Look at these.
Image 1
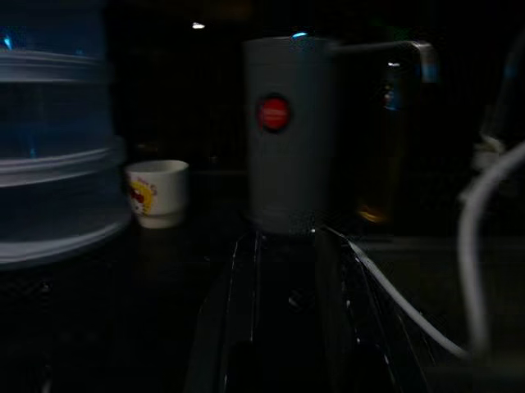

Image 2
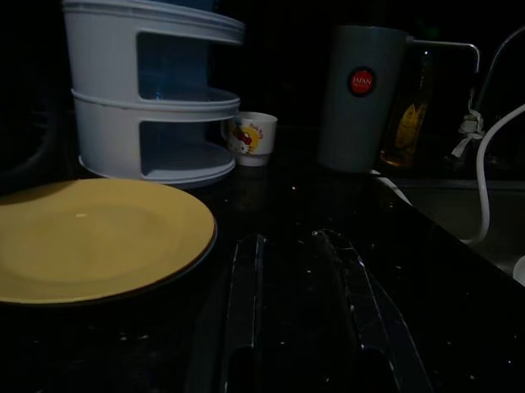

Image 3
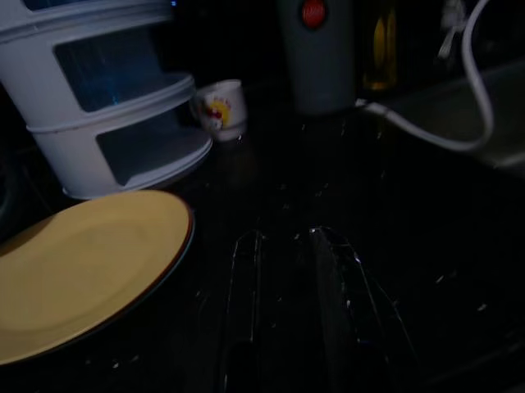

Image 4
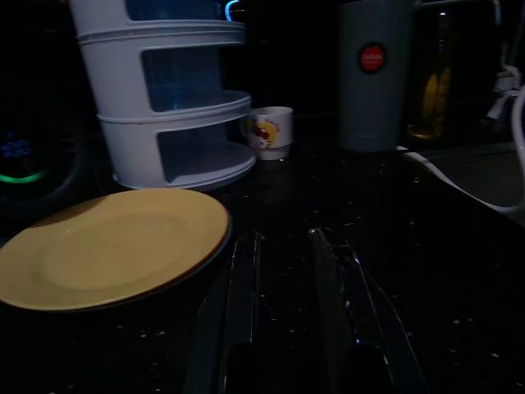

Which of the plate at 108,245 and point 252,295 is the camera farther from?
The plate at 108,245
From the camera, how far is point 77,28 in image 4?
0.420 m
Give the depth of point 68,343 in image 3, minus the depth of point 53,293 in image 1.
-0.099 m
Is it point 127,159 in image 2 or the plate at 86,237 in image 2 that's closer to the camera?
The plate at 86,237 in image 2
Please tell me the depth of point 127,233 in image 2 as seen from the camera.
0.331 m
